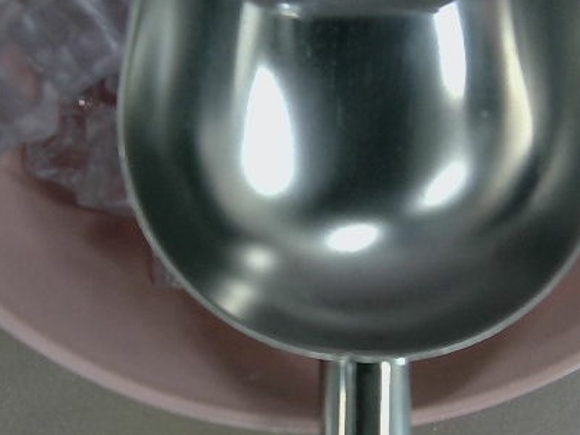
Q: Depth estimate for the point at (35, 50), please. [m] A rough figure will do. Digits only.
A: 0.15
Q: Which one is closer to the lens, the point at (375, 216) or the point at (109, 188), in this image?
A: point at (375, 216)
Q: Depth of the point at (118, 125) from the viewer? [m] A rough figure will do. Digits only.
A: 0.14
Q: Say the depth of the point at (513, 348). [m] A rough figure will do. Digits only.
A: 0.15
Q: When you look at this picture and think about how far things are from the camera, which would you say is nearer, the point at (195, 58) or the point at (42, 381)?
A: point at (195, 58)
